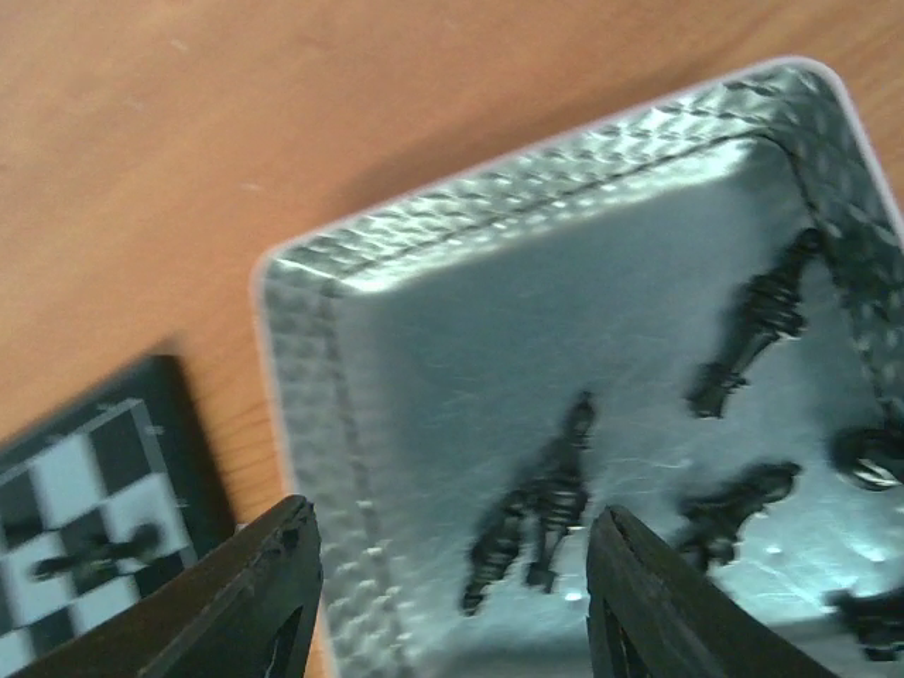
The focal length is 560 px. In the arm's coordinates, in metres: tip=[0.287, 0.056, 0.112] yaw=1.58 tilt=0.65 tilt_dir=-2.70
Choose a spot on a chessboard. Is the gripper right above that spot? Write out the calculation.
Chessboard: at (117, 466)
Going straight down, the gripper lands at: (549, 456)
Gap right in the picture ≈ -0.178 m
Gap up in the picture ≈ -0.007 m
Picture right, in the arm's axes = (cos(yaw), sin(yaw)) = (cos(1.58), sin(1.58)) = (-0.009, 1.000)
Picture up, in the arm's axes = (-sin(yaw), cos(yaw)) = (-1.000, -0.009)
Move = gap right × picture right + gap up × picture up = -0.178 × (-0.009, 1.000) + (-0.007) × (-1.000, -0.009) = (0.009, -0.178) m
New position = tip + move = (0.287, 0.056) + (0.009, -0.178) = (0.296, -0.122) m
Length of the move = √(0.009² + (-0.178)²) = 0.178 m
Lined up (within 0.02 m)? 0.178 ≥ 0.02, so no
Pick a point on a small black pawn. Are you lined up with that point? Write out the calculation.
Small black pawn: at (770, 318)
Going straight down, the gripper lands at: (549, 456)
Gap right in the picture ≈ 0.067 m
Gap up in the picture ≈ 0.042 m
Picture right, in the arm's axes = (cos(yaw), sin(yaw)) = (cos(1.58), sin(1.58)) = (-0.009, 1.000)
Picture up, in the arm's axes = (-sin(yaw), cos(yaw)) = (-1.000, -0.009)
Move = gap right × picture right + gap up × picture up = 0.067 × (-0.009, 1.000) + 0.042 × (-1.000, -0.009) = (-0.043, 0.067) m
New position = tip + move = (0.287, 0.056) + (-0.043, 0.067) = (0.244, 0.123) m
Length of the move = √((-0.043)² + 0.067²) = 0.080 m
Lined up (within 0.02 m)? 0.080 ≥ 0.02, so no
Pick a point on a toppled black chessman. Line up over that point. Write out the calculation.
Toppled black chessman: at (716, 516)
Going straight down, the gripper lands at: (549, 456)
Gap right in the picture ≈ 0.051 m
Gap up in the picture ≈ -0.015 m
Picture right, in the arm's axes = (cos(yaw), sin(yaw)) = (cos(1.58), sin(1.58)) = (-0.009, 1.000)
Picture up, in the arm's axes = (-sin(yaw), cos(yaw)) = (-1.000, -0.009)
Move = gap right × picture right + gap up × picture up = 0.051 × (-0.009, 1.000) + (-0.015) × (-1.000, -0.009) = (0.015, 0.051) m
New position = tip + move = (0.287, 0.056) + (0.015, 0.051) = (0.302, 0.107) m
Length of the move = √(0.015² + 0.051²) = 0.053 m
Lined up to begin with (within 0.02 m)? 0.053 ≥ 0.02, so no
